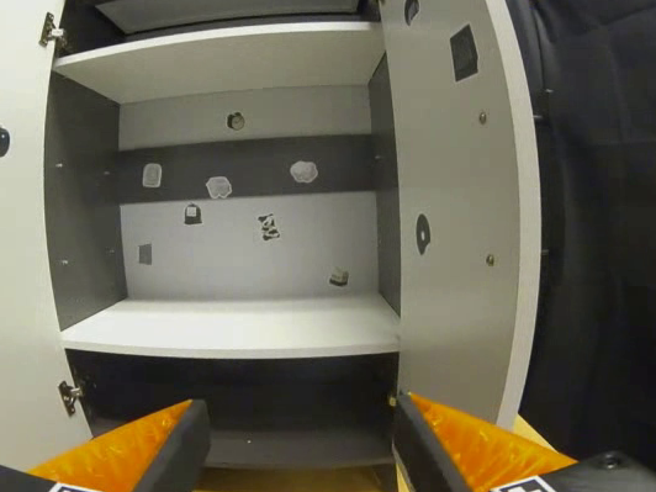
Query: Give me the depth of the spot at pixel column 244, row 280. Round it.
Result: roughly 73 centimetres
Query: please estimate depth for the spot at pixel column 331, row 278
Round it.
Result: roughly 73 centimetres
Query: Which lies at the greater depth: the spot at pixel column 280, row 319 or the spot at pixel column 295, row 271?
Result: the spot at pixel column 295, row 271
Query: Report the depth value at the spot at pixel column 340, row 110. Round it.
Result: roughly 70 centimetres
